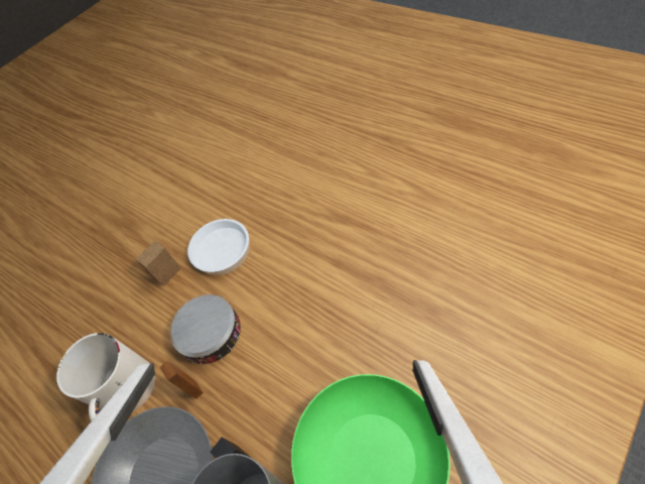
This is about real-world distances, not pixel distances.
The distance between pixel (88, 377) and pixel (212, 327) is 162 millimetres.
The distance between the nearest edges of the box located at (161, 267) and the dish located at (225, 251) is 18 millimetres.
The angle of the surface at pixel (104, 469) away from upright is 38°.
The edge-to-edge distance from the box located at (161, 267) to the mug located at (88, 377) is 105 millimetres.
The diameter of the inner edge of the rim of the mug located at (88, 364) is 69 millimetres.
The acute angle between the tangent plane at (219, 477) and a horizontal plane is 87°.
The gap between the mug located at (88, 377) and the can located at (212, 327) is 41 millimetres.
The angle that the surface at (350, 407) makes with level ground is 40°.
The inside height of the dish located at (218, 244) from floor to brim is 14 millimetres.
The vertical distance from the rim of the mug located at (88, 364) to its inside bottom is 80 millimetres.
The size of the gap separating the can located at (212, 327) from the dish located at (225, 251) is 42 millimetres.
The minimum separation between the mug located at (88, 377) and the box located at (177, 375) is 46 millimetres.
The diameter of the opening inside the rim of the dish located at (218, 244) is 85 millimetres.
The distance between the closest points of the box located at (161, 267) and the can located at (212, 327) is 71 millimetres.
